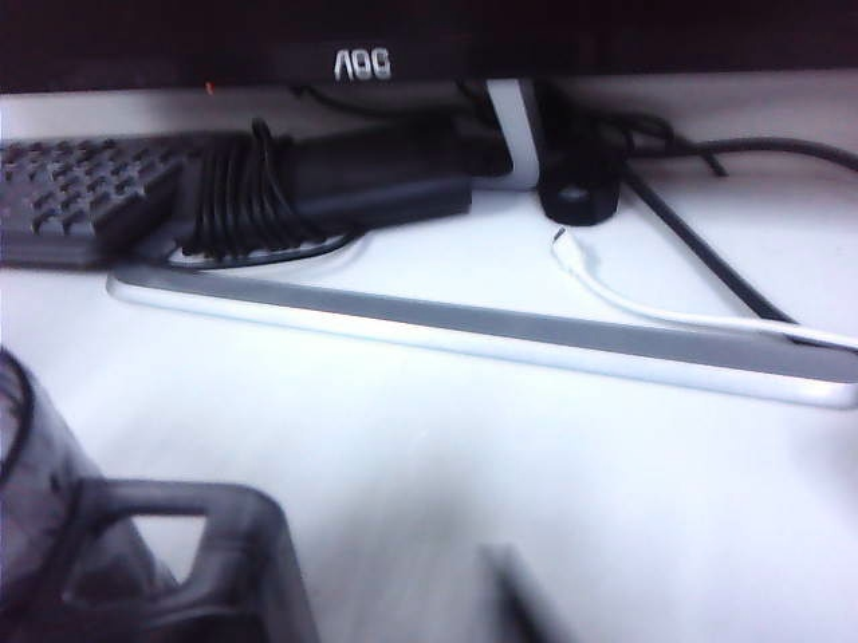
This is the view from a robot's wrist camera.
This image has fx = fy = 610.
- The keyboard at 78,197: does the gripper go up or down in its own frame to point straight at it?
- down
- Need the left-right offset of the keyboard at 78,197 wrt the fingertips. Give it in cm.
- 18.6 centimetres left
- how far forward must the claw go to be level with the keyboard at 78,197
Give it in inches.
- 9.6 inches
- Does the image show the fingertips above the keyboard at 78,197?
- no
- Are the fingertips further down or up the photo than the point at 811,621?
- up
